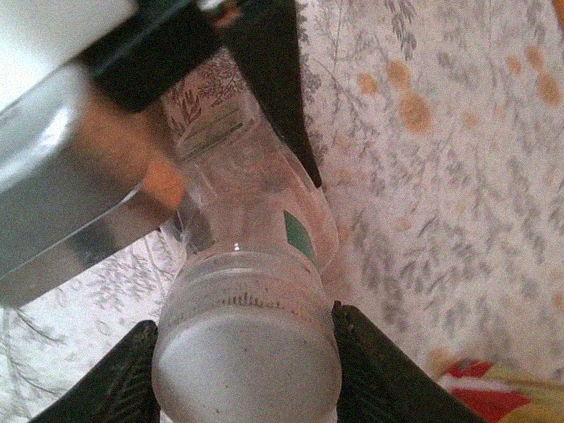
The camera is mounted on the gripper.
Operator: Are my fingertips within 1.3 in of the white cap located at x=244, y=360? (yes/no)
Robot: yes
